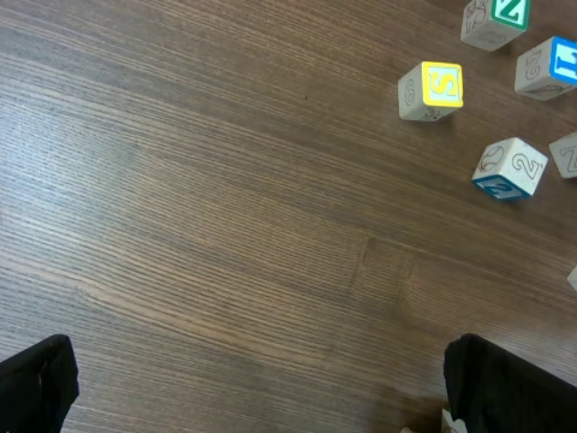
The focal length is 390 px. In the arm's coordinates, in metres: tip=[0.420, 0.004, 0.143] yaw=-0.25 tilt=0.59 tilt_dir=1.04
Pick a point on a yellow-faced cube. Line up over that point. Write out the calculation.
Yellow-faced cube: at (430, 89)
Spot straight below the gripper: (222, 296)
Gap right in the picture ≈ 0.129 m
Gap up in the picture ≈ 0.133 m
Picture right, in the arm's axes = (cos(yaw), sin(yaw)) = (cos(-0.25), sin(-0.25)) = (0.969, -0.247)
Picture up, in the arm's axes = (-sin(yaw), cos(yaw)) = (0.247, 0.969)
Move = gap right × picture right + gap up × picture up = 0.129 × (0.969, -0.247) + 0.133 × (0.247, 0.969) = (0.158, 0.097) m
Target = tip + move = (0.420, 0.004) + (0.158, 0.097) = (0.578, 0.101) m
Length of the move = √(0.158² + 0.097²) = 0.185 m
Lined up before the move (within 0.02 m)? 0.185 ≥ 0.02, so no
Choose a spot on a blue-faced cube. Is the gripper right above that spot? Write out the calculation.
Blue-faced cube: at (511, 166)
Spot straight below the gripper: (222, 296)
Gap right in the picture ≈ 0.189 m
Gap up in the picture ≈ 0.087 m
Picture right, in the arm's axes = (cos(yaw), sin(yaw)) = (cos(-0.25), sin(-0.25)) = (0.969, -0.247)
Picture up, in the arm's axes = (-sin(yaw), cos(yaw)) = (0.247, 0.969)
Move = gap right × picture right + gap up × picture up = 0.189 × (0.969, -0.247) + 0.087 × (0.247, 0.969) = (0.205, 0.038) m
Target = tip + move = (0.420, 0.004) + (0.205, 0.038) = (0.625, 0.042) m
Length of the move = √(0.205² + 0.038²) = 0.208 m
Lined up (within 0.02 m)? 0.208 ≥ 0.02, so no
